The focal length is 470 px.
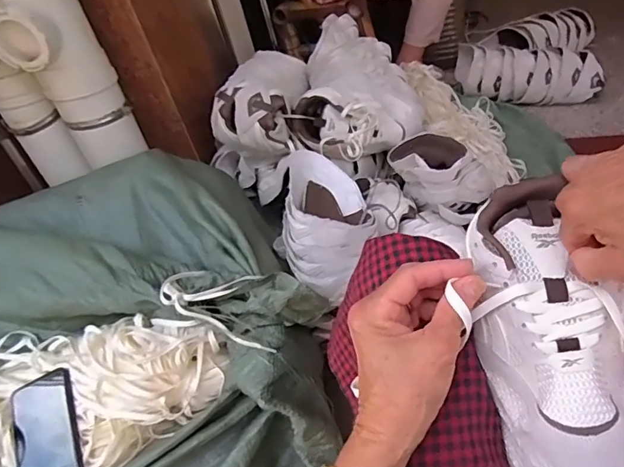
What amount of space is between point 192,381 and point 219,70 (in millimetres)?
736

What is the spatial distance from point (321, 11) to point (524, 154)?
0.725 metres

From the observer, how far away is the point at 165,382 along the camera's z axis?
653mm

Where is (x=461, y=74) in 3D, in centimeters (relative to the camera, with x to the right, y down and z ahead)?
(46.4, -49.1, 135.6)

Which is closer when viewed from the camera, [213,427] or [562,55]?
[213,427]

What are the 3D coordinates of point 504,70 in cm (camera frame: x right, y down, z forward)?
(51.5, -43.6, 115.8)

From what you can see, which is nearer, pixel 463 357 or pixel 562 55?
pixel 463 357

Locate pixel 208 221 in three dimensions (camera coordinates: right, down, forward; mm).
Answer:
(-152, -21, 753)

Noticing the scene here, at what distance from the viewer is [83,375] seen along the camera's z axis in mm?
676

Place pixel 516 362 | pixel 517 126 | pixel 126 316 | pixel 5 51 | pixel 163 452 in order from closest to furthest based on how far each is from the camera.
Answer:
pixel 516 362, pixel 163 452, pixel 126 316, pixel 5 51, pixel 517 126

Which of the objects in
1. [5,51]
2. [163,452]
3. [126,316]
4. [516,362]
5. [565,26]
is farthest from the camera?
[565,26]

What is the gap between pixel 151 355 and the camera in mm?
655

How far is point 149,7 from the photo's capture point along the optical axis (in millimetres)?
914

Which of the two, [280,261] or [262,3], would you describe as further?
[262,3]

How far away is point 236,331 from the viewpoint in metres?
0.648

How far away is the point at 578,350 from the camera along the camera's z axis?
302 millimetres

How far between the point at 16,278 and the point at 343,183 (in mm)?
500

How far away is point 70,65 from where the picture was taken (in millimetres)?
836

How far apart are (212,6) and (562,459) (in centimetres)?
107.4

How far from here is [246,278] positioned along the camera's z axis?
2.187 feet

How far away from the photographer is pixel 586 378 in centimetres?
29.6

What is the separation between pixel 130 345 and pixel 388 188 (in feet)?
1.590

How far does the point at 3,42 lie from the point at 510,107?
3.545 ft
